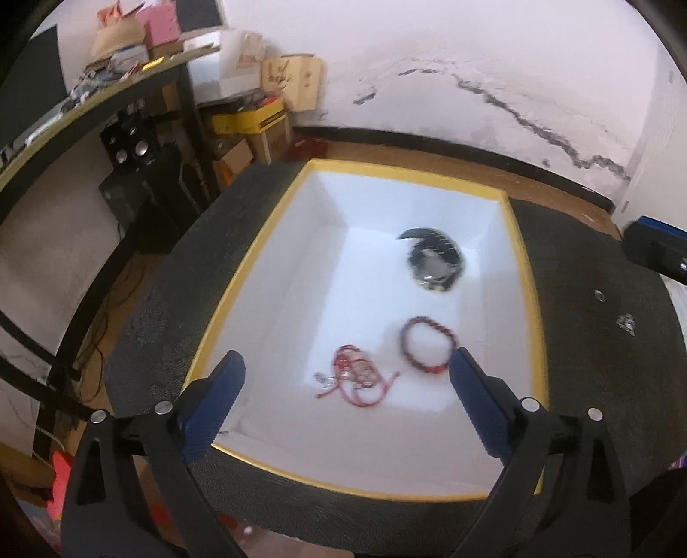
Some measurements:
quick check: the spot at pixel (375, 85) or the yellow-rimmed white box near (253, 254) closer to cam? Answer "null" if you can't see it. yellow-rimmed white box near (253, 254)
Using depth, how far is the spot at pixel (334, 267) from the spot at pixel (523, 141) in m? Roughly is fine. 1.63
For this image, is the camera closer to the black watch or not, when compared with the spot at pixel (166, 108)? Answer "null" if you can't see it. yep
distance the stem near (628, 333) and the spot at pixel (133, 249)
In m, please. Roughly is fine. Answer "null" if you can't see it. null
